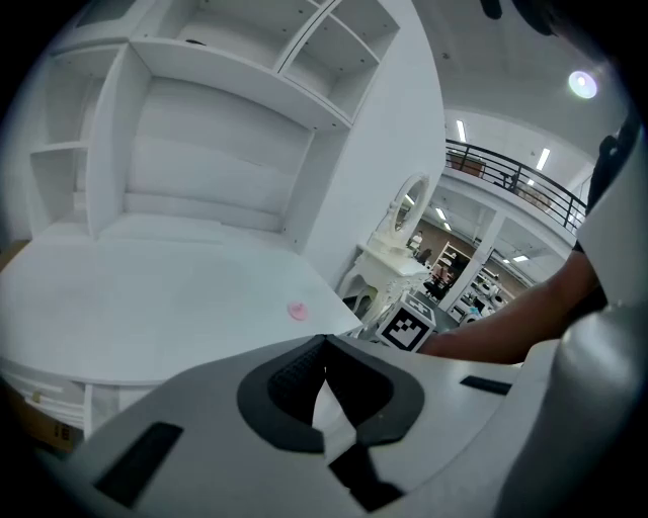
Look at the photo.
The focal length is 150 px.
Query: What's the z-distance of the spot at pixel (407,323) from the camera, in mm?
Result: 195 mm.
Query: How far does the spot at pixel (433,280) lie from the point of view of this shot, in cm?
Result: 350.5 cm.
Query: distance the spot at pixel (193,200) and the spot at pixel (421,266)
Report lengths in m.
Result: 1.971 m.
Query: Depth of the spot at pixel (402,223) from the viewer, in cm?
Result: 164.9 cm.
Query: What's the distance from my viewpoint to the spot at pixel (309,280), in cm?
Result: 47.9 cm.
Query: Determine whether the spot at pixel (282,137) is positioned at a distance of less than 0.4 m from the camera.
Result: No.
